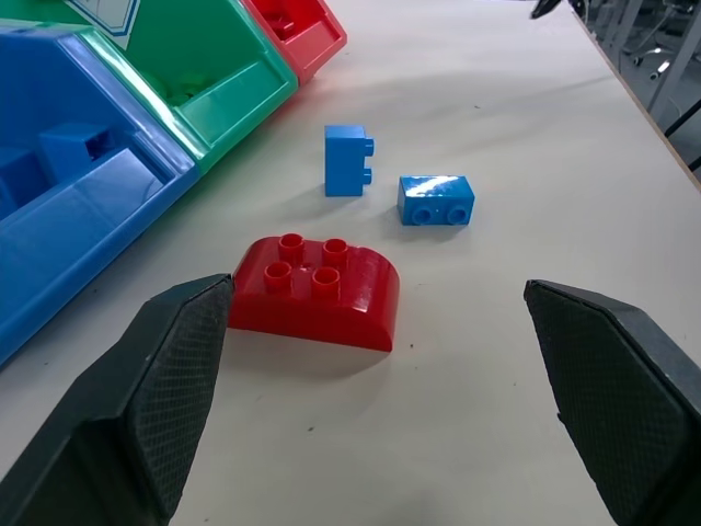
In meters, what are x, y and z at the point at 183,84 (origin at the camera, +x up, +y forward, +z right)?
(0.108, 0.256, -0.100)

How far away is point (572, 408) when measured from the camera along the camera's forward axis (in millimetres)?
83

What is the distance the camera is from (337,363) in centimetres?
13.7

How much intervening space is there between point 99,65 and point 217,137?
5.3cm

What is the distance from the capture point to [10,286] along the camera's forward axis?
112 mm

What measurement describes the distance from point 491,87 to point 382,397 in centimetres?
29.3

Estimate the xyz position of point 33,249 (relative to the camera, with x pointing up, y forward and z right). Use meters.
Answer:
(0.004, 0.119, -0.089)

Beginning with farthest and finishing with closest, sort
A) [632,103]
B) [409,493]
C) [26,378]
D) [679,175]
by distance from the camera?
[632,103] > [679,175] > [26,378] > [409,493]

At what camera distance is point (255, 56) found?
0.24m

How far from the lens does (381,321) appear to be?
136mm

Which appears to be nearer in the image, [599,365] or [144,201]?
[599,365]

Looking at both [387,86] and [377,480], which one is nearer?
[377,480]

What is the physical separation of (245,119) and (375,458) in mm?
168

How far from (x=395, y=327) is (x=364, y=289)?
2.0 centimetres

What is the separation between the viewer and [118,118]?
0.510 ft

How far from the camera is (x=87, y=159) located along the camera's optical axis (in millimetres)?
151

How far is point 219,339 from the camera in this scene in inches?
3.70

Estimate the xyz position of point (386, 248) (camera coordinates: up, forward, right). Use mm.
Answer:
(7, 183, 15)

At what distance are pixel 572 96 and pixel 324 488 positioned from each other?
33.0 centimetres

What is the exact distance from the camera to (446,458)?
4.42 inches

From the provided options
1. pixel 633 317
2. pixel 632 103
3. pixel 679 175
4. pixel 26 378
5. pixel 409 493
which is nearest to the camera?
pixel 633 317

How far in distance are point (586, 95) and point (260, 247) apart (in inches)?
11.63

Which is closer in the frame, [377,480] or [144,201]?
[377,480]
